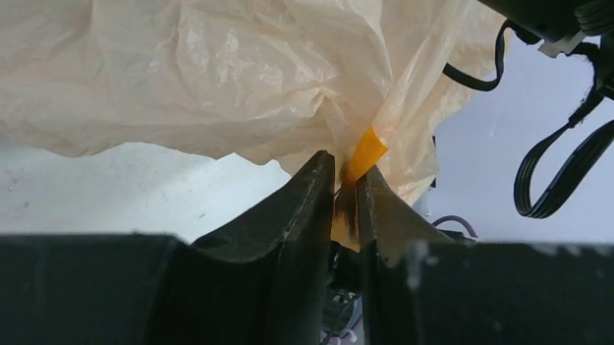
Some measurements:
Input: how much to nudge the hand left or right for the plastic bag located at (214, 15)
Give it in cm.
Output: left by 4.0 centimetres
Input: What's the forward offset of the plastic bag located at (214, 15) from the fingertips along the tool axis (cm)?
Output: 2.6 centimetres
